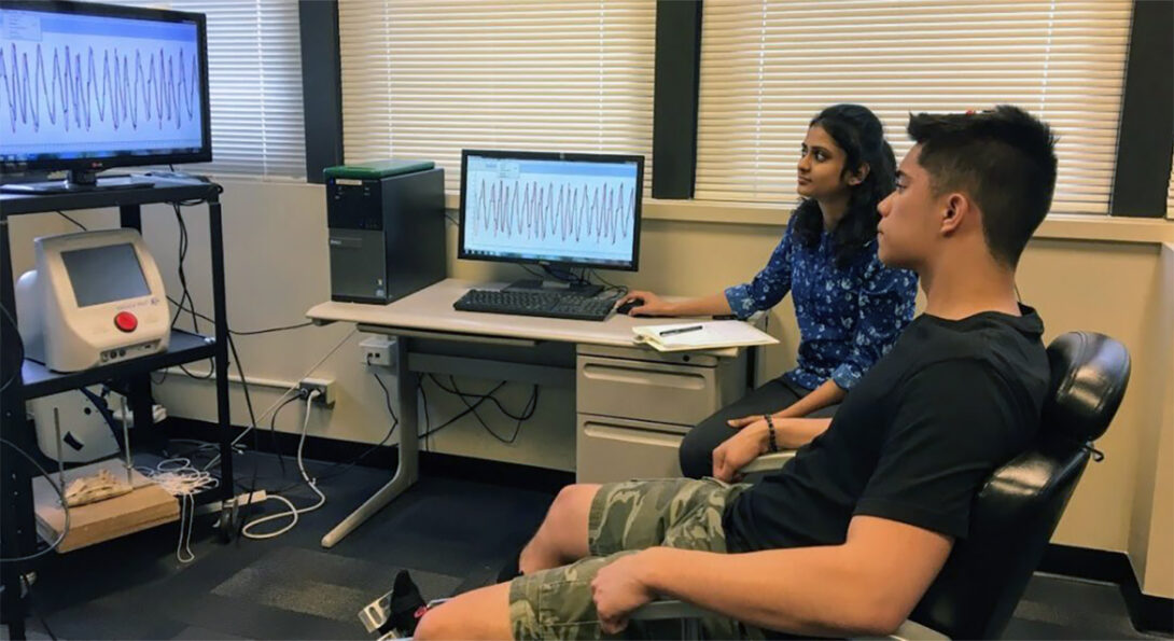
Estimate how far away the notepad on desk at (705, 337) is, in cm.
232.4
